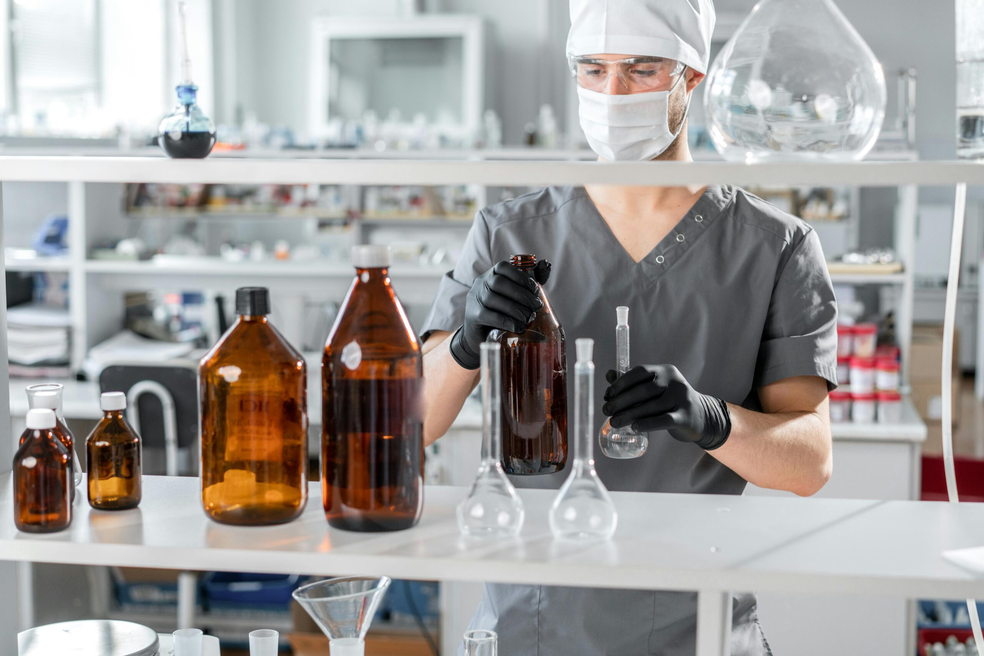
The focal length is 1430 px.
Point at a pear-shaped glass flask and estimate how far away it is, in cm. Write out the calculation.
Location: (584, 481)
Opposite edges: (582, 538), (584, 339)
Span in the image = √((584 − 582)² + (538 − 339)²) = 199 px
Physical span ≈ 19.2 cm
Depth = focal length × physical span ÷ span in the image = 1430 × 19.2 ÷ 199 = 138.0 cm
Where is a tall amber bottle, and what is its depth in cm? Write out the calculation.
Location: (372, 405)
Opposite edges: (372, 246), (372, 529)
Span in the image = 529 − 246 = 283 px
Physical span ≈ 27.0 cm
Depth = focal length × physical span ÷ span in the image = 1430 × 27.0 ÷ 283 = 136.4 cm
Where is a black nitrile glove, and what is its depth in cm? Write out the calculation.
Location: (666, 405)
Opposite edges: (605, 379), (730, 428)
Span in the image = √((730 − 605)² + (428 − 379)²) = 134 px
Physical span ≈ 13.8 cm
Depth = focal length × physical span ÷ span in the image = 1430 × 13.8 ÷ 134 = 147.3 cm
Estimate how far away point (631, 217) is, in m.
1.928
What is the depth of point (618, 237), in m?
1.922
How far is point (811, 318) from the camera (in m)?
1.814
